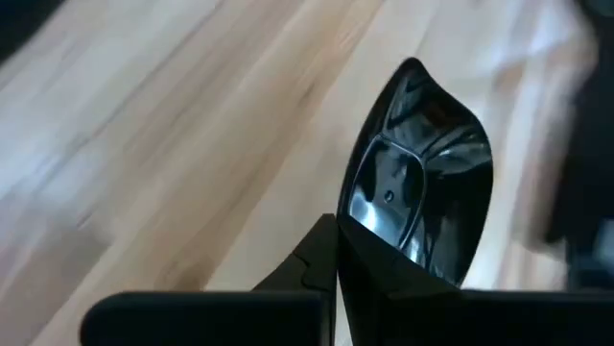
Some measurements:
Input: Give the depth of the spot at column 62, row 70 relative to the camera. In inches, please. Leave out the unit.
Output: 4.9
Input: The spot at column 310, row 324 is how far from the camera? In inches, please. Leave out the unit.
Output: 1.4
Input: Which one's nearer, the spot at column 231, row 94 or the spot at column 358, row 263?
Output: spot at column 358, row 263
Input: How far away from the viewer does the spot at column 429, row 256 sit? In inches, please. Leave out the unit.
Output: 5.5
